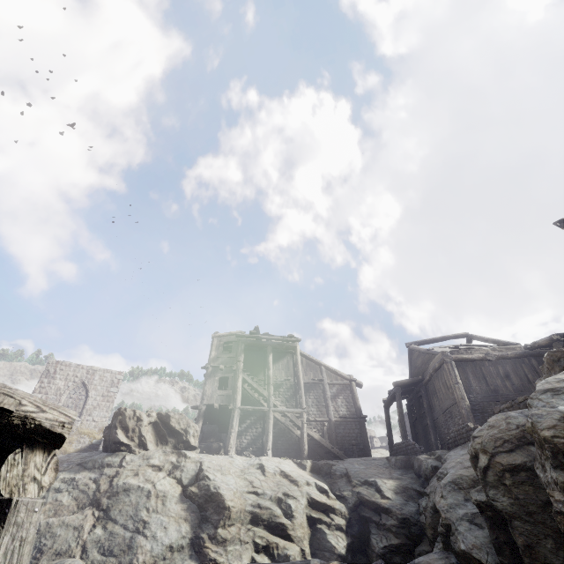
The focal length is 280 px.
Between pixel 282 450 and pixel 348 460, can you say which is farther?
pixel 282 450

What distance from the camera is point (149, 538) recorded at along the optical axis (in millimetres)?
10008

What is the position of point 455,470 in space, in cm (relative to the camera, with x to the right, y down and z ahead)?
(629, 683, 1024)

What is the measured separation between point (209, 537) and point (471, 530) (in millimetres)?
8572

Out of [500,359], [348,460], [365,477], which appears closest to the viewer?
[365,477]

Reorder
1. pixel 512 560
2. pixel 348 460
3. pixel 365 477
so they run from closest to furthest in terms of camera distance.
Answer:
pixel 512 560 → pixel 365 477 → pixel 348 460

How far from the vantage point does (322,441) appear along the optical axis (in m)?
18.7

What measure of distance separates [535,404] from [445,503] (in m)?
6.20

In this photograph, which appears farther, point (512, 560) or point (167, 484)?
point (167, 484)

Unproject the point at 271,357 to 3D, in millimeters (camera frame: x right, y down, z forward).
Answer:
(-791, 5878, 22000)

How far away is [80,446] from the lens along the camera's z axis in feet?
74.5

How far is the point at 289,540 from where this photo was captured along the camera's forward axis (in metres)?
11.4

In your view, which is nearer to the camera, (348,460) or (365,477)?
(365,477)

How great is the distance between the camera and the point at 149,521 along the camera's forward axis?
1053 centimetres

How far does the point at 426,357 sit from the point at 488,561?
1544 cm

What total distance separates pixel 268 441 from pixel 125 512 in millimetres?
8996

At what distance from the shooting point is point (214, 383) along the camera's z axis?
794 inches

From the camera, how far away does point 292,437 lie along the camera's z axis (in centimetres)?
2053

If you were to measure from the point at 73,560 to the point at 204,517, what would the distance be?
408 cm

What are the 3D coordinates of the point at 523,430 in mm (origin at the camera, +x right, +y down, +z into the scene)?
(5786, 3565, 6770)

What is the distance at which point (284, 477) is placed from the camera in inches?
544

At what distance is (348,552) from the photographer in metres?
12.0

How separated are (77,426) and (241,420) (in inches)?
559
